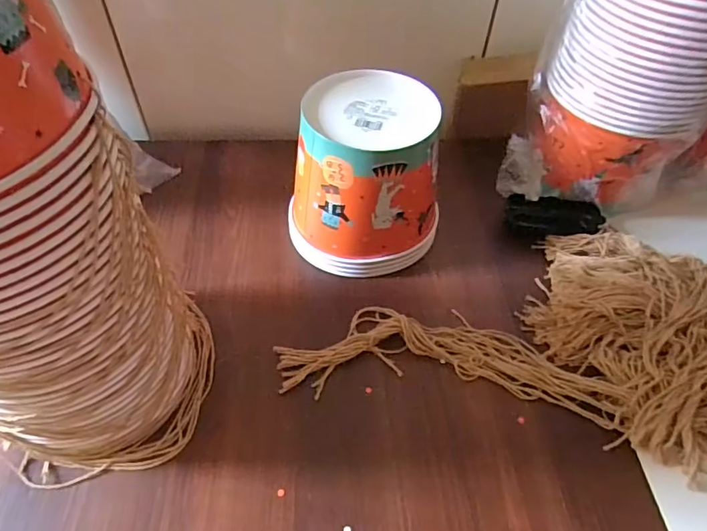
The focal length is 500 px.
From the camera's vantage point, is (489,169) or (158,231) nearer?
(158,231)

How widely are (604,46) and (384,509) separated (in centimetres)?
45.1

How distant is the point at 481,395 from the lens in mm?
456

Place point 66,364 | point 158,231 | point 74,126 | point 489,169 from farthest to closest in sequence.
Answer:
1. point 489,169
2. point 158,231
3. point 66,364
4. point 74,126

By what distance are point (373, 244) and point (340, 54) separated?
1.442 ft

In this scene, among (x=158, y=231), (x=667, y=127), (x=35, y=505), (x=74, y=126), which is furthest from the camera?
(x=158, y=231)

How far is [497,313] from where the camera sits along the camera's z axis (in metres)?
0.520

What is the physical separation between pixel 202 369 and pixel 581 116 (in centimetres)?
45.3

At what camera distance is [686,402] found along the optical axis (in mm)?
423

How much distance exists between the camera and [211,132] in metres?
0.767

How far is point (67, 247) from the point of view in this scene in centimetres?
27.0

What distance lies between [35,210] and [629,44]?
18.88 inches

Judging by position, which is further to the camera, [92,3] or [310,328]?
[92,3]

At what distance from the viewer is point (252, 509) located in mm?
391

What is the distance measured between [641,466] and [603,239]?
0.232 meters

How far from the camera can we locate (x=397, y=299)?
20.78 inches

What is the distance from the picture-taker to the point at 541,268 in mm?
551

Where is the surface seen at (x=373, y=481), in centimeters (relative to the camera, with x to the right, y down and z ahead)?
(1.6, 17.6, 40.8)

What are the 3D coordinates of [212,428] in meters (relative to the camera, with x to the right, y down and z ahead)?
(-0.121, 0.140, 0.429)

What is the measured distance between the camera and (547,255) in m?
0.559

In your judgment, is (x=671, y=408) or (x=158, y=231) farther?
(x=158, y=231)

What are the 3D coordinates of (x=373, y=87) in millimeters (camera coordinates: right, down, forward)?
(20, -180, 506)
